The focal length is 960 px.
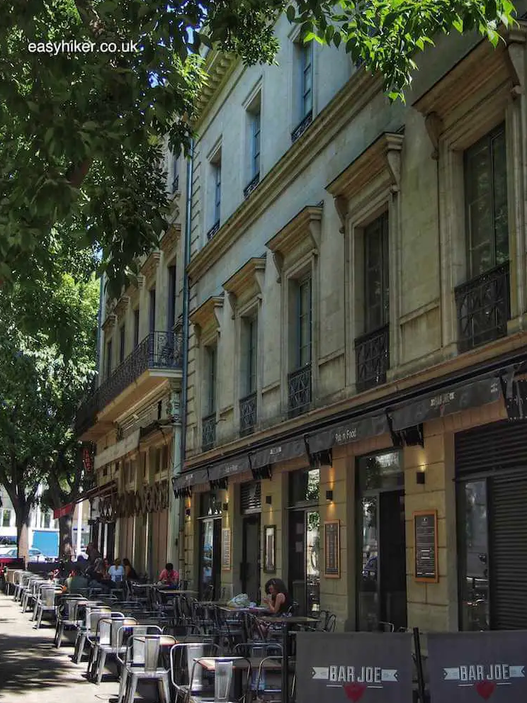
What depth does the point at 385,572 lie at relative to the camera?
1326 cm

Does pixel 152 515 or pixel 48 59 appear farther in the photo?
pixel 152 515

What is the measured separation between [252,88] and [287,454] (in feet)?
30.9

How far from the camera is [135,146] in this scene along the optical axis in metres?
9.01

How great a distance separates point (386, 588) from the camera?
43.4ft

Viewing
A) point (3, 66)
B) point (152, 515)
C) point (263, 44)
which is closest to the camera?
point (3, 66)

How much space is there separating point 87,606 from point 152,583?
9028 mm

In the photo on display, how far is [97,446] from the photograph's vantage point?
38.2 m

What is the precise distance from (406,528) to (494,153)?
15.7 feet

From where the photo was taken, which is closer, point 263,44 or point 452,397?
point 452,397

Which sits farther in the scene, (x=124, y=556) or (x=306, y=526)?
(x=124, y=556)

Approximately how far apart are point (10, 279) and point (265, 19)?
7067 mm

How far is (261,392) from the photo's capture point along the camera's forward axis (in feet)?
61.2

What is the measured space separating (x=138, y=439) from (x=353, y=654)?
66.3 feet

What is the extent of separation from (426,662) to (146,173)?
8679 mm

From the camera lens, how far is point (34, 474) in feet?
137

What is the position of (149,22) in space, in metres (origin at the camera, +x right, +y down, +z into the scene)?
(-1.03, -2.97, 8.70)

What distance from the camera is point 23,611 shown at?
23703 mm

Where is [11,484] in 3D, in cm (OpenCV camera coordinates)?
(-1078, 569, 4125)

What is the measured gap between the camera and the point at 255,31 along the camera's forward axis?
12898mm

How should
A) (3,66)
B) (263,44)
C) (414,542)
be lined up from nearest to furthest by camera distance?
1. (3,66)
2. (414,542)
3. (263,44)

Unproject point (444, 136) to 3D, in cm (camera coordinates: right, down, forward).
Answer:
(224, -266, 1193)

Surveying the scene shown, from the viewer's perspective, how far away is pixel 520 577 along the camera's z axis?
10.1 meters
